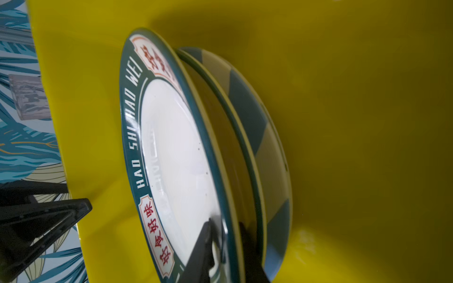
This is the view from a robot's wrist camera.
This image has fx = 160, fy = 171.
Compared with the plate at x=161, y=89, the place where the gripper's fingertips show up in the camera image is lower.
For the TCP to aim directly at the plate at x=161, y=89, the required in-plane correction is 4.4 cm to the left and 6.5 cm up.
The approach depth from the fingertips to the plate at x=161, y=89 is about 6.1 cm.
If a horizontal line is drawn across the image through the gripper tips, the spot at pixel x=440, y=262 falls below it.
